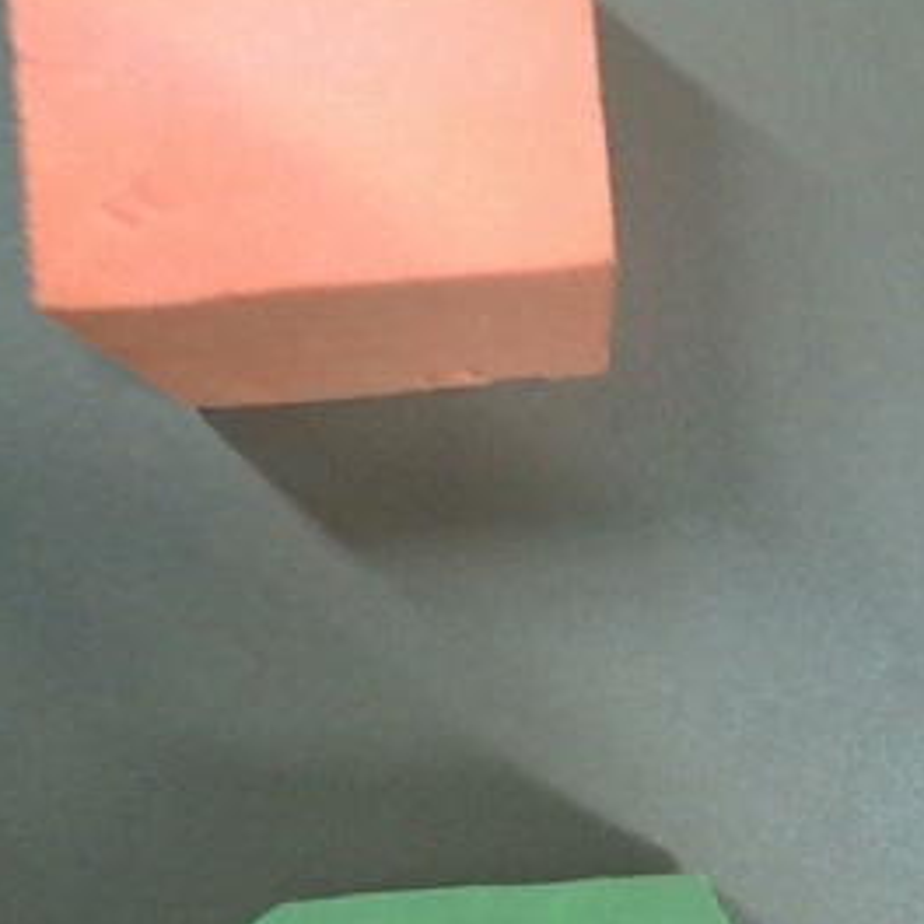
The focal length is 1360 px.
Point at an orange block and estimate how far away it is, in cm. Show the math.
Location: (306, 29)
Endpoints: (21, 116), (597, 70)
Size in the image = √((597 − 21)² + (116 − 70)²) = 578 px
Actual size ≈ 6.2 cm
Depth = focal length × actual size / size in the image = 1360 × 6.2 / 578 = 14.6 cm
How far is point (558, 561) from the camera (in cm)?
20.0
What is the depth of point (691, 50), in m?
0.199
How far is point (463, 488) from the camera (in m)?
0.200
